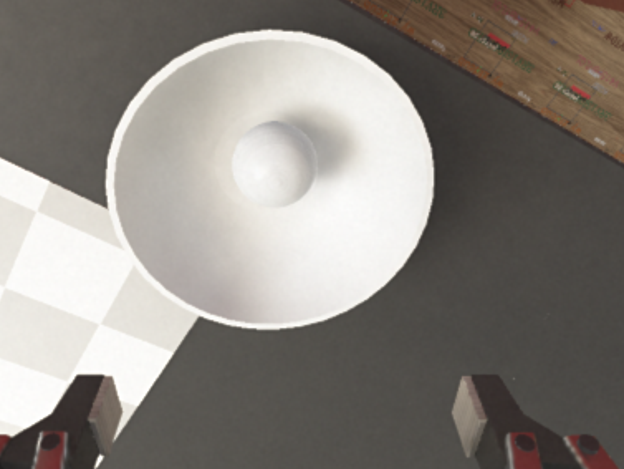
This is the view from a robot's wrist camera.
[INFO] how much farther the bowl seen at (247,242) is than the ball seen at (275,164) (centimetres): 5.5
[INFO] how much farther the spot at pixel (460,246) is than the spot at pixel (169,239) (centimetres): 5.5
[INFO] how much farther the spot at pixel (614,184) is than the spot at pixel (52,166) (centimetres): 4.3
